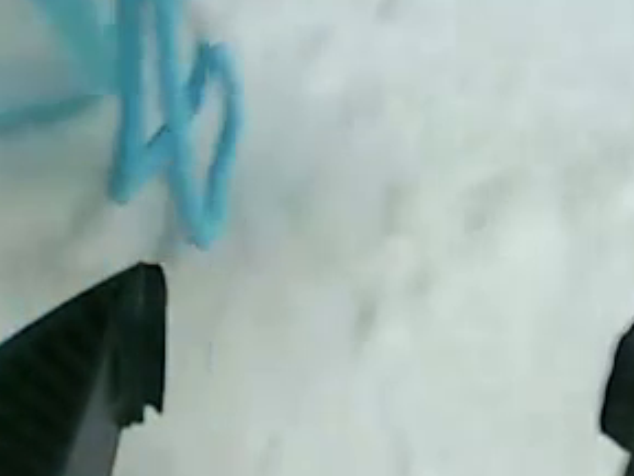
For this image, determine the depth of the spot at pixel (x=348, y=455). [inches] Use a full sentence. The z-distance from the camera to the spot at pixel (x=348, y=455) is 9 inches.
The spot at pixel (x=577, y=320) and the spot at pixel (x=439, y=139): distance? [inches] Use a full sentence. From the spot at pixel (x=577, y=320) to the spot at pixel (x=439, y=139) it is 2 inches.
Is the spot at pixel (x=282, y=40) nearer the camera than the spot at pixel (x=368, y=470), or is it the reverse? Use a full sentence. Out of the spot at pixel (x=282, y=40) and the spot at pixel (x=368, y=470), closest to the camera is the spot at pixel (x=368, y=470).
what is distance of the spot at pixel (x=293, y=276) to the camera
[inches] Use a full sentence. The z-distance from the camera to the spot at pixel (x=293, y=276) is 10 inches.
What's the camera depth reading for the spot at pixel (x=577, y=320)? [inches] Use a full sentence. The distance between the lens and the spot at pixel (x=577, y=320) is 9 inches.
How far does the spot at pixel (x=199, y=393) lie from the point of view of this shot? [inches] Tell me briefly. The depth of the spot at pixel (x=199, y=393) is 9 inches.
